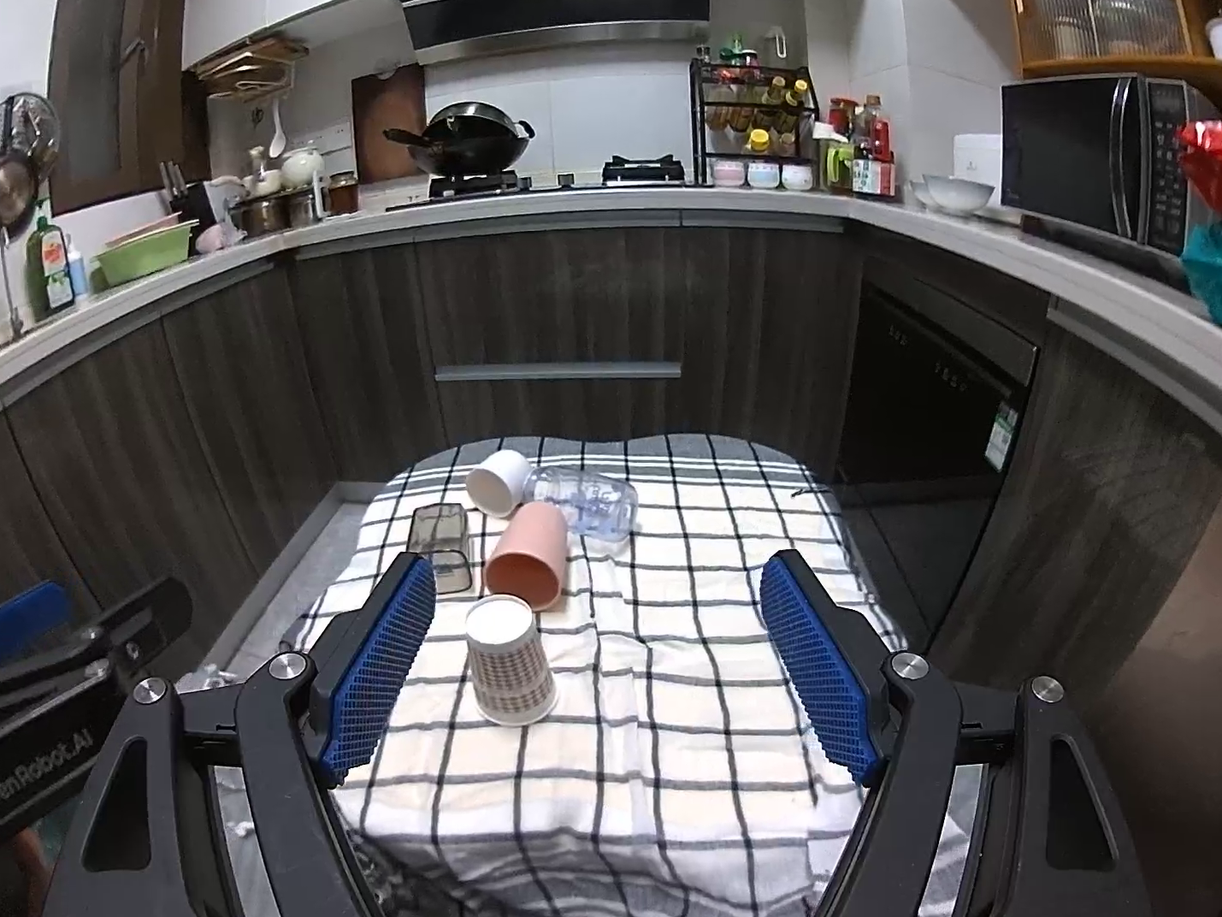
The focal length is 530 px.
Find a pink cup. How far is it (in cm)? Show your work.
Location: (528, 549)
Opposite edges: (498, 539), (566, 567)
Apparent size = √((566 − 498)² + (567 − 539)²) = 74 px
True size ≈ 7.0 cm
Distance = focal length × true size / apparent size = 530 × 7.0 / 74 = 50.1 cm
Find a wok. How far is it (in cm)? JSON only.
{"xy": [466, 145], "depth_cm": 117.1}
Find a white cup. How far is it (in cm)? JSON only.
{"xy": [498, 481], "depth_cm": 61.0}
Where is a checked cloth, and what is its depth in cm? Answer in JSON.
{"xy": [675, 689], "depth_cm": 39.9}
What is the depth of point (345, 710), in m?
0.07
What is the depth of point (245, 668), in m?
0.91
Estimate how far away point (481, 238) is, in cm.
109.9
